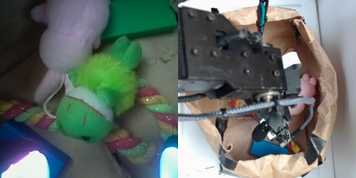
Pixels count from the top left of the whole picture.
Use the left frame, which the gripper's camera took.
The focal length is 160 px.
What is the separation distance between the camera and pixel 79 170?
14.1 centimetres

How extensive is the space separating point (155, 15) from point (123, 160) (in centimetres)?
12.1

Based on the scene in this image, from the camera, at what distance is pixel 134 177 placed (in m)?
0.13

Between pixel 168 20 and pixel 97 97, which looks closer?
pixel 97 97

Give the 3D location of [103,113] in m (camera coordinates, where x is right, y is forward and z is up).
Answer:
(0.008, 0.088, -0.014)

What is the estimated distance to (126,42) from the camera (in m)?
0.11

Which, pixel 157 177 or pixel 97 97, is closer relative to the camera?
pixel 97 97

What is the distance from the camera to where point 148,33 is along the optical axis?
126mm

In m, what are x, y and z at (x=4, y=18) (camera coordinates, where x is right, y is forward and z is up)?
(-0.061, 0.113, 0.050)

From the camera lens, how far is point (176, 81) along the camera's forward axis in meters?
0.13

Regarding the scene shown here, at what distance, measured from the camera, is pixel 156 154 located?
11.6 centimetres

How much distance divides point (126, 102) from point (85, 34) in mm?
52

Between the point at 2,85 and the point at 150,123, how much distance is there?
0.441 feet

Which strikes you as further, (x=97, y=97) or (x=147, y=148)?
(x=147, y=148)

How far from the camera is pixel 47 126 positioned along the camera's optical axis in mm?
134

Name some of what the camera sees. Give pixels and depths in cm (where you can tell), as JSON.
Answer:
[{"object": "flat dark-green block", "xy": [141, 16], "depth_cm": 12.0}, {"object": "pink plush animal", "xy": [74, 25], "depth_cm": 10.3}, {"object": "multicoloured rope toy", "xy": [168, 119]}, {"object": "blue block", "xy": [24, 136]}, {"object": "green animal", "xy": [96, 97], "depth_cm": 9.0}]

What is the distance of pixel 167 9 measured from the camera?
0.382 feet

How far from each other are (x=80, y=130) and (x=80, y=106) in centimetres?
1.4
